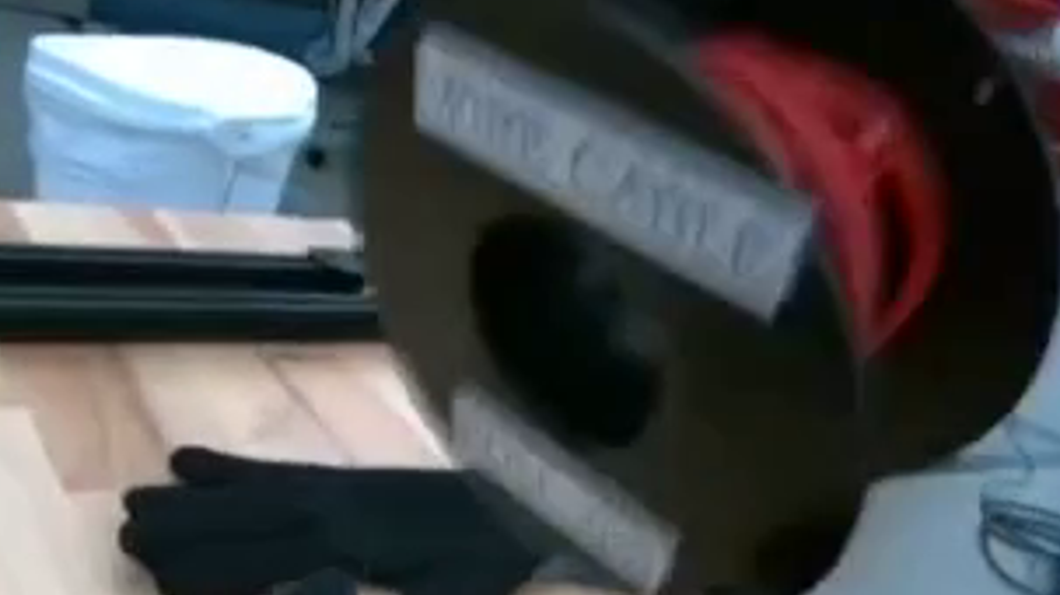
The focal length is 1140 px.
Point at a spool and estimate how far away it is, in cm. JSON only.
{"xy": [711, 187], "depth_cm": 9.3}
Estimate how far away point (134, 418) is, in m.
0.49
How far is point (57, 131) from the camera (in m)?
1.56
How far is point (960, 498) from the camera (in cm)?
253.5
